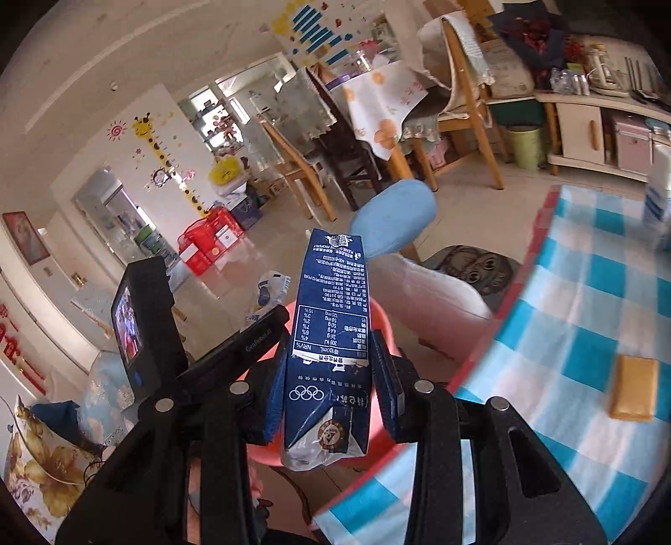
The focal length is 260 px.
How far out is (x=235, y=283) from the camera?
6.379ft

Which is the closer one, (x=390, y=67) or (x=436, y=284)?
(x=436, y=284)

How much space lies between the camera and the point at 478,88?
84.1cm

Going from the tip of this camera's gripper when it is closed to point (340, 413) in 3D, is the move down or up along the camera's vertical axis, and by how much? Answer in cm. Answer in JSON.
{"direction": "down", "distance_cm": 2.1}

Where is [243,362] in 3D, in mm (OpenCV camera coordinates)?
(-54, 55, 145)

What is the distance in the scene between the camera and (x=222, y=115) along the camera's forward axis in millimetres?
3257

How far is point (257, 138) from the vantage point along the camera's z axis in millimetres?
1483

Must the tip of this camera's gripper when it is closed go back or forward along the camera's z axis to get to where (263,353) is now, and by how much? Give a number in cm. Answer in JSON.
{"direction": "forward", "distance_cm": 3.3}

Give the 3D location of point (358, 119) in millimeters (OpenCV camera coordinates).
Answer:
(123, -697, 1011)

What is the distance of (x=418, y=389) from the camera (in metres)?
0.07

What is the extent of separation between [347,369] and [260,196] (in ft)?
11.10

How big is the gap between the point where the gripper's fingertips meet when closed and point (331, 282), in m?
0.03

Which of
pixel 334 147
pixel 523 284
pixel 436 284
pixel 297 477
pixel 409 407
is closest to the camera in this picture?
pixel 409 407

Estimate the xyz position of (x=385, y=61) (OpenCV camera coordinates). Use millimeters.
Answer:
(265, -1040, 923)

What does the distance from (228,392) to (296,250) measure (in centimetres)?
172.2

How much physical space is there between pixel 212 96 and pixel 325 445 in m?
4.56

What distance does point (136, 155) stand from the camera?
2.17 meters

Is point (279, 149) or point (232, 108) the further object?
point (232, 108)

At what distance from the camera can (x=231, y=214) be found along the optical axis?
2774 millimetres

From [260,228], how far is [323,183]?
1.25 metres

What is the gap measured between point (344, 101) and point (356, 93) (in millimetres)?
69

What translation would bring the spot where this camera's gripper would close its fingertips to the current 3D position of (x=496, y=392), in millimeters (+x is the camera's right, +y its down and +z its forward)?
(147, 70, 49)

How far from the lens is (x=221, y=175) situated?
107.23 inches

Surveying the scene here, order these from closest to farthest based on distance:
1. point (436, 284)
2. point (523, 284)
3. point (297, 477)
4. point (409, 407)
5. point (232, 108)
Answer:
point (409, 407) < point (523, 284) < point (436, 284) < point (297, 477) < point (232, 108)

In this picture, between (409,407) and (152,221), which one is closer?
(409,407)

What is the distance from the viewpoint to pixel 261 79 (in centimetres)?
374.4

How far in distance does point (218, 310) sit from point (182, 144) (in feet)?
7.38
